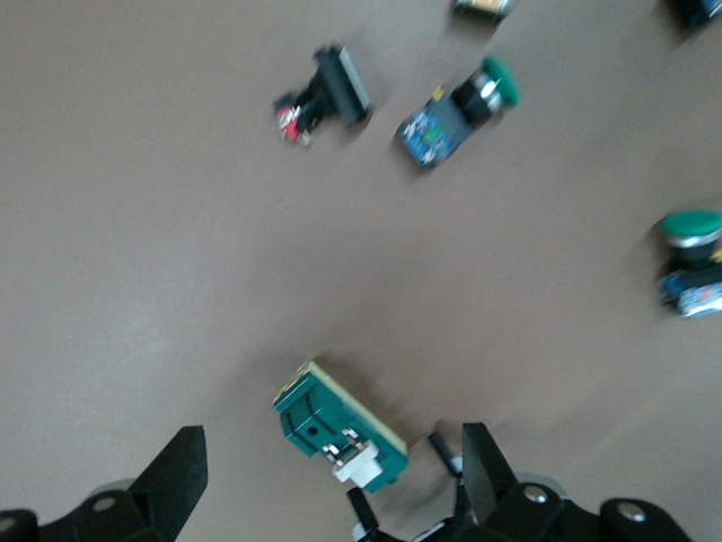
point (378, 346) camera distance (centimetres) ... 36.5
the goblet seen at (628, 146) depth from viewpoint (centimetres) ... Not in view
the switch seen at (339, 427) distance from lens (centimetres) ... 33.7
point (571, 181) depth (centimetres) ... 32.5
